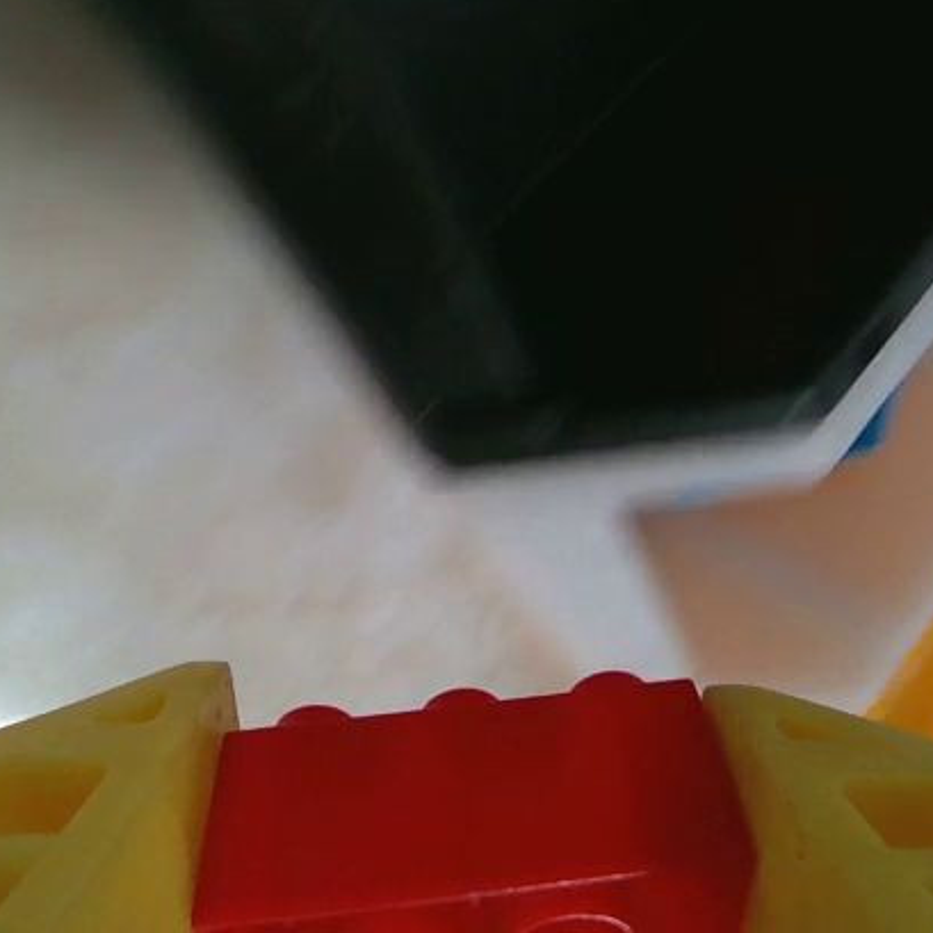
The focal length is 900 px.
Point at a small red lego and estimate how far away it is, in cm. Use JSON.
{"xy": [566, 813], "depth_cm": 7.4}
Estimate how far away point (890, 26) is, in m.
0.170
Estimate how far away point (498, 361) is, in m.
0.142
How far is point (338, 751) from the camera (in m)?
0.079
